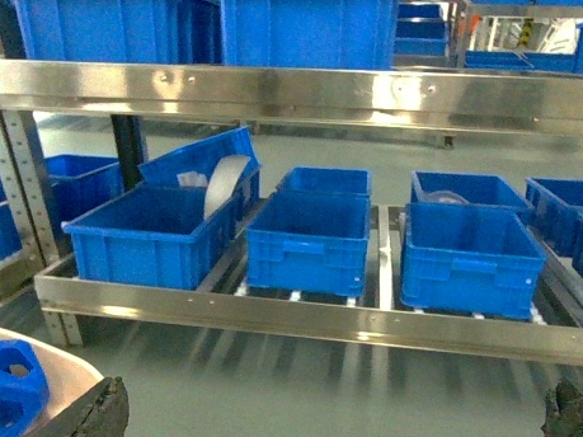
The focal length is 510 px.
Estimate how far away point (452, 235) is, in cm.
160.8
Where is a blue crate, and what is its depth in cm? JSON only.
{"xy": [470, 258], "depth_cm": 120.7}
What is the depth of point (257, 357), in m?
1.63
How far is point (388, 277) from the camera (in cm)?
140.5
